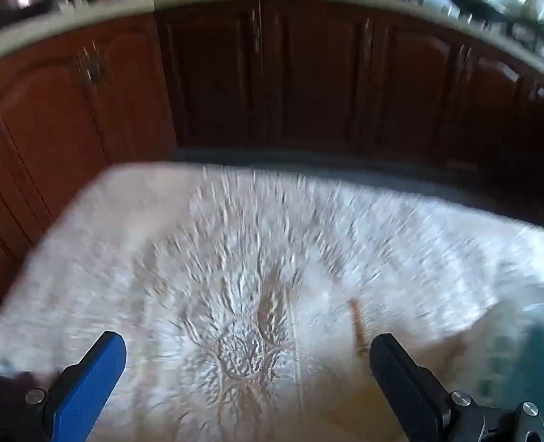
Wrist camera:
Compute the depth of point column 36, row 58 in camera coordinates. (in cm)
43.4 centimetres
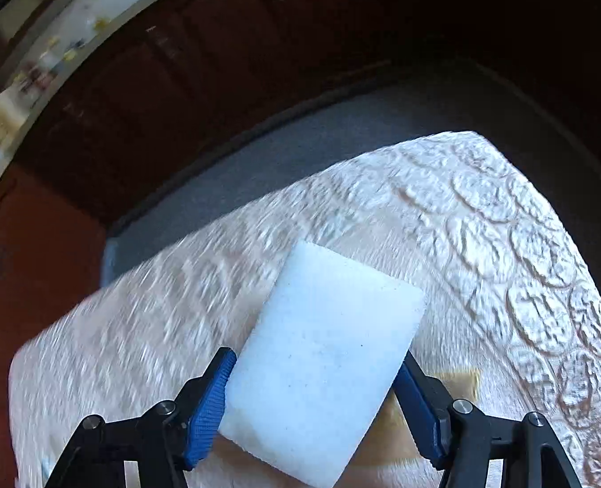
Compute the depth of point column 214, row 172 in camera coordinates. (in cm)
108.5 centimetres
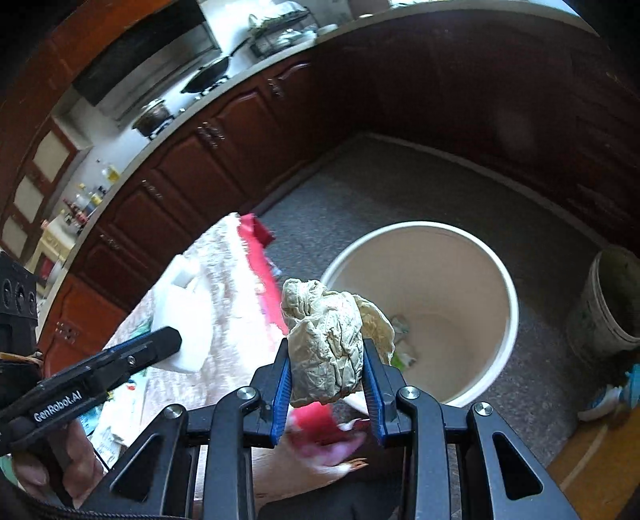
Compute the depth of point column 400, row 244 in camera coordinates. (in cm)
36.8 centimetres
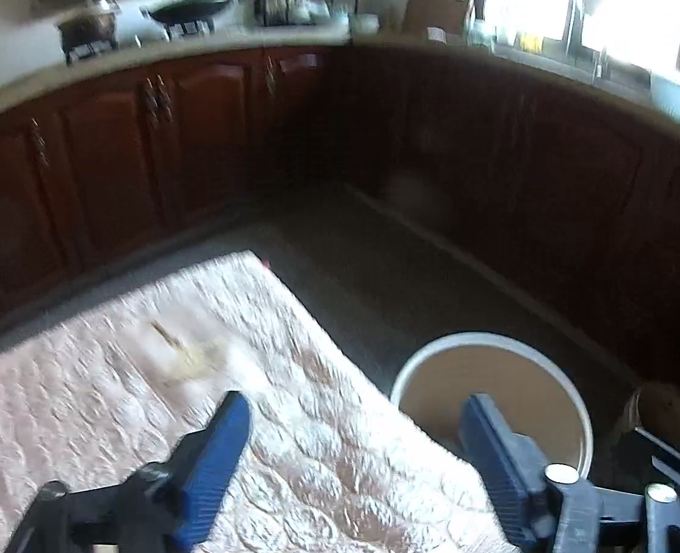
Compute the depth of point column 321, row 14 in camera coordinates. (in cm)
145.5 centimetres
